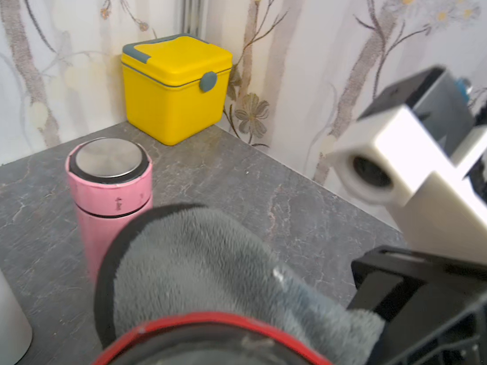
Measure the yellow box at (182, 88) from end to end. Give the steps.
True size ≈ 23.3 cm
Opposite edges: (125, 94), (227, 85)
Size in pixels = √((227 - 125)² + (94 - 85)²) = 102 px
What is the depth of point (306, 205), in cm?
58.7
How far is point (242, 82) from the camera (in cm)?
74.0
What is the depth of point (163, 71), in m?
0.559
